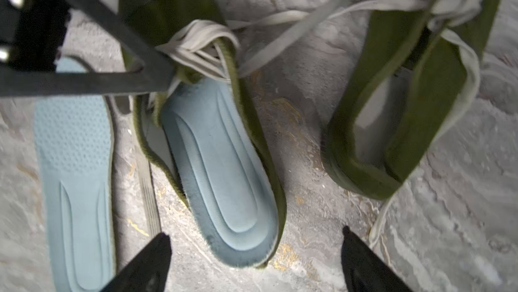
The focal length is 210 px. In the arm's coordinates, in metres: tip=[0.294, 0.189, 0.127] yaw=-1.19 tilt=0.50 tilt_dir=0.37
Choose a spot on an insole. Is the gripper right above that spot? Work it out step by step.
Insole: pixel (73, 128)
Going straight down, the gripper lands at: (257, 183)
Gap right in the image ≈ -0.193 m
Gap up in the image ≈ 0.050 m
Image right, in the arm's axes = (cos(yaw), sin(yaw)) = (cos(-1.19), sin(-1.19)) = (0.372, -0.928)
Image up, in the arm's axes = (-sin(yaw), cos(yaw)) = (0.928, 0.372)
Move = gap right × image right + gap up × image up = -0.193 × (0.372, -0.928) + 0.050 × (0.928, 0.372) = (-0.025, 0.198) m
New position = tip + move = (0.294, 0.189) + (-0.025, 0.198) = (0.269, 0.387) m
Length of the move = √((-0.025)² + 0.198²) = 0.200 m
Lined up (within 0.02 m)? 0.200 ≥ 0.02, so no
